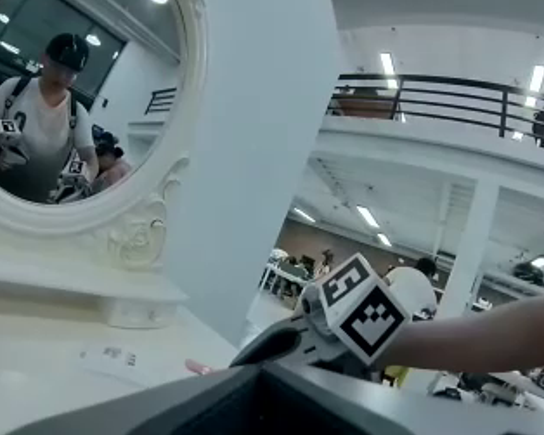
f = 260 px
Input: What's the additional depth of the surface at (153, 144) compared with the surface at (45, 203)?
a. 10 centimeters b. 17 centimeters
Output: b
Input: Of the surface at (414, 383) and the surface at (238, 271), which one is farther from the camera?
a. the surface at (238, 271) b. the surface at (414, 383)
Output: b
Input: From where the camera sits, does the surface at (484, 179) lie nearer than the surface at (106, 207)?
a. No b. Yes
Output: a
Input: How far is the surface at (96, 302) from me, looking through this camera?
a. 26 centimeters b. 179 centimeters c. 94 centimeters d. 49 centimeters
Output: d
